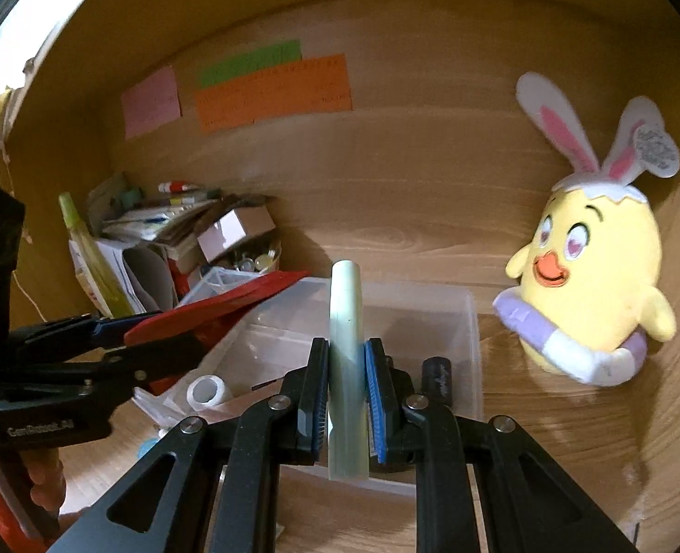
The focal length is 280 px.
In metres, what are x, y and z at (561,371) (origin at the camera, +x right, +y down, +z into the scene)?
(0.160, 0.068, 0.151)

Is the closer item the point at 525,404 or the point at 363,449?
the point at 363,449

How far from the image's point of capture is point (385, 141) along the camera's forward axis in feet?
0.888

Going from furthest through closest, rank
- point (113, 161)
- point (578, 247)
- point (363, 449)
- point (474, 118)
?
point (113, 161) > point (474, 118) > point (578, 247) > point (363, 449)

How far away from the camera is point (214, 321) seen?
0.466ft

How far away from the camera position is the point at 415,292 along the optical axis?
0.230 m

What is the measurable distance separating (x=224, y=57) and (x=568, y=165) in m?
0.411

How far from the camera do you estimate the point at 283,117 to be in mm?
283

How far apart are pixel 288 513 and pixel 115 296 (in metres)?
0.349

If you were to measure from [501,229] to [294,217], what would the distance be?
0.828 feet

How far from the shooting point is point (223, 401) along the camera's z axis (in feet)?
0.681

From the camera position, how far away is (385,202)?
311 millimetres

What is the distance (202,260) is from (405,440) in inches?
13.63

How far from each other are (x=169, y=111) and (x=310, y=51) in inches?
8.86

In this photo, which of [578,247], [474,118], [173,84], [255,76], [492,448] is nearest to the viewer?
[492,448]

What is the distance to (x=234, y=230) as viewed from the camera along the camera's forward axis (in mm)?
301

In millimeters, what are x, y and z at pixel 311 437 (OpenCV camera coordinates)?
(-8, 44, 68)

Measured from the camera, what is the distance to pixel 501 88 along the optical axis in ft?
0.652

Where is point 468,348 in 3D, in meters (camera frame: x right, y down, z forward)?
(0.091, 0.052, 0.184)

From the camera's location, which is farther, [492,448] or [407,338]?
[407,338]

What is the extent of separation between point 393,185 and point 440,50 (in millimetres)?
159

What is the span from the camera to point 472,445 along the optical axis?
0.205 feet

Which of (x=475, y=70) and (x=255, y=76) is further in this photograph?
(x=255, y=76)
